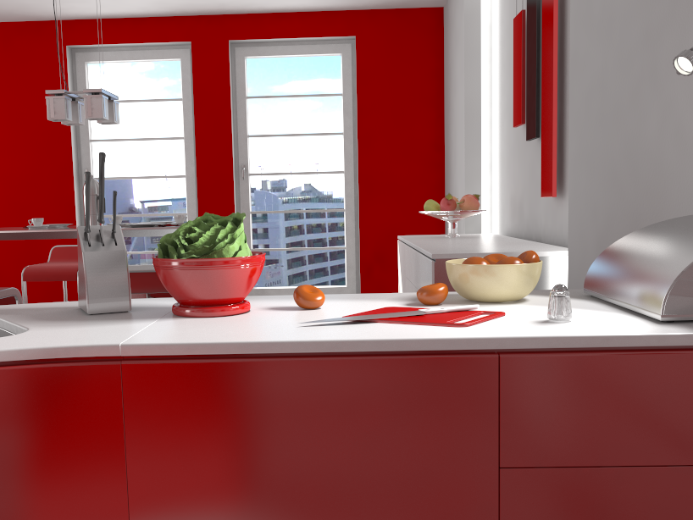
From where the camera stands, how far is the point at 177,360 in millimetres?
1186

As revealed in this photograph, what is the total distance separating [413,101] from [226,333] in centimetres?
499

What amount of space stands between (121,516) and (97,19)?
551 cm

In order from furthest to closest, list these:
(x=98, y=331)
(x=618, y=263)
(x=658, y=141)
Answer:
(x=658, y=141)
(x=618, y=263)
(x=98, y=331)

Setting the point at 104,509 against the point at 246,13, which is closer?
the point at 104,509

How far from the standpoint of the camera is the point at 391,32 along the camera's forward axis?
5.96 m

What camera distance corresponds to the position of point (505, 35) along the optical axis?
188 inches

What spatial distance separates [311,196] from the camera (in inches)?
243

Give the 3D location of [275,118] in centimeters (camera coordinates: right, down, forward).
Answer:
(-58, -115, 612)

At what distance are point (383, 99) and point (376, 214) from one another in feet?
2.98

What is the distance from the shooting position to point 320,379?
1.19 metres

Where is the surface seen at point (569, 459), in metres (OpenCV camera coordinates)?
(0.35, 0.32, 1.20)

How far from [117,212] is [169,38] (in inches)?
57.5

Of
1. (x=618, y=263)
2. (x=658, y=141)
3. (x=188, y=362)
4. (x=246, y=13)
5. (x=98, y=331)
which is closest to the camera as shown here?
(x=188, y=362)

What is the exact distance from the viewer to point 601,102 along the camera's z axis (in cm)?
246

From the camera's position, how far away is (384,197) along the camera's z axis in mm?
6054

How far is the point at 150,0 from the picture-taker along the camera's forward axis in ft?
17.9

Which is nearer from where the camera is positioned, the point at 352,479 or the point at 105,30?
the point at 352,479

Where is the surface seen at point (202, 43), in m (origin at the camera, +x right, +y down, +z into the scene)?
(-1.14, -1.71, 5.95)

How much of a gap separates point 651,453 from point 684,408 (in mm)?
87

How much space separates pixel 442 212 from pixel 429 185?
1734 mm

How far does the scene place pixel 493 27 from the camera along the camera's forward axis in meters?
5.12

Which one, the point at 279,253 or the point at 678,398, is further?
the point at 279,253
